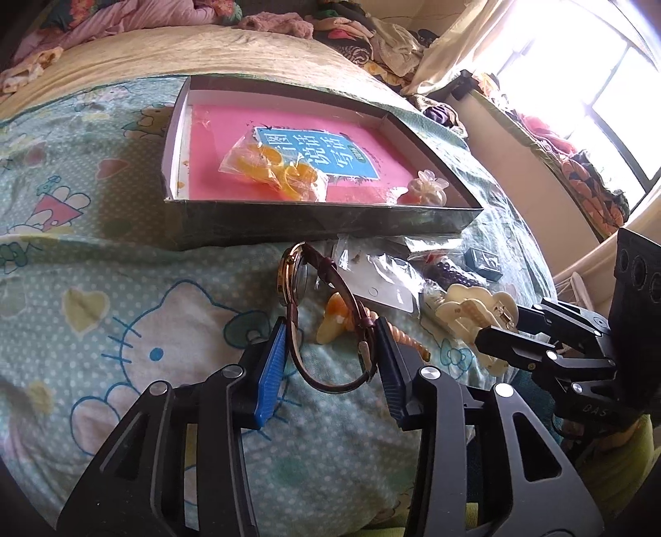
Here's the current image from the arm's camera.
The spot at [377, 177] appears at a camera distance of 26 centimetres.
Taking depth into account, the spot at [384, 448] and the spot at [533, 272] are 41 centimetres apart.
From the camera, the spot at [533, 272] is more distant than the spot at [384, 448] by 23 centimetres.
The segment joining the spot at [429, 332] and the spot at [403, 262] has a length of 6 centimetres.
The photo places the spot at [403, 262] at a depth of 19 centimetres.
